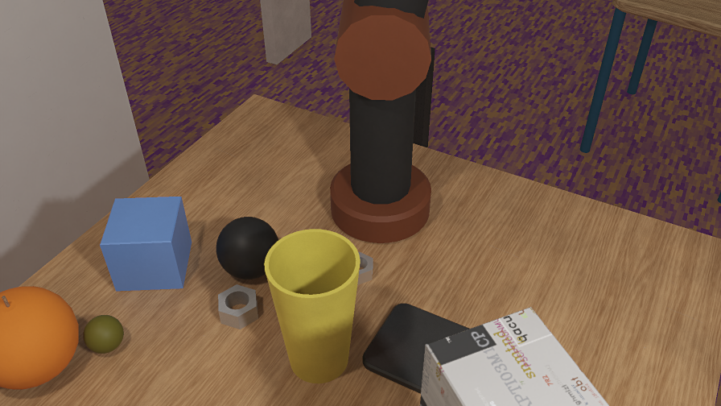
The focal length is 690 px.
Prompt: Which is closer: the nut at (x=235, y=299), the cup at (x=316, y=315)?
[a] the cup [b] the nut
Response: [a]

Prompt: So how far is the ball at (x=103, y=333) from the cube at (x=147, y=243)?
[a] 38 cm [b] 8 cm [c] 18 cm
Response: [b]

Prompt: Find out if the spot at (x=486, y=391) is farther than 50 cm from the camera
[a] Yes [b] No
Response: [b]

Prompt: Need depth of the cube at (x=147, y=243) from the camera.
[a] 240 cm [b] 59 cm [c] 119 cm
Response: [b]

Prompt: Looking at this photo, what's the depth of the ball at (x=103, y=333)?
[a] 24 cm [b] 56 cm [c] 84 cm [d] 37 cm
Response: [b]

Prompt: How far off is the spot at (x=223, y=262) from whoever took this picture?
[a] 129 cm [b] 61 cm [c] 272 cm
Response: [b]

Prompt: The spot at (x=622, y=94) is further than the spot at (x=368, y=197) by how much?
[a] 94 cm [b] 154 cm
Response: [b]

